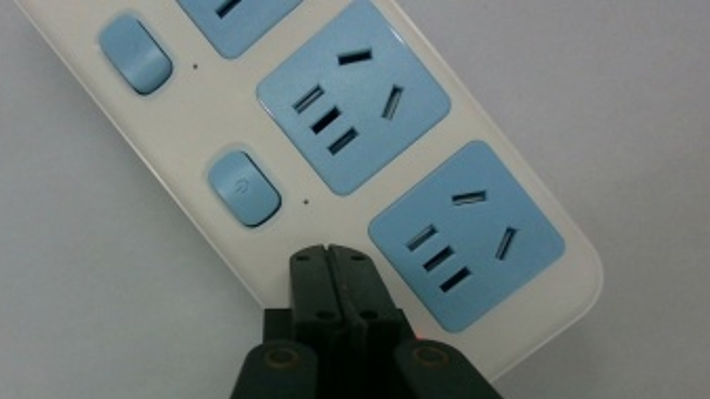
Which of the image's two halves, right or left, should you print if you want the blue rocker switch at column 244, row 190 in the print?
A. right
B. left
B
For a person standing where the camera is and facing the same way, which hand, right or left, is nearer to the power strip at column 192, row 179?
A. right
B. left
B
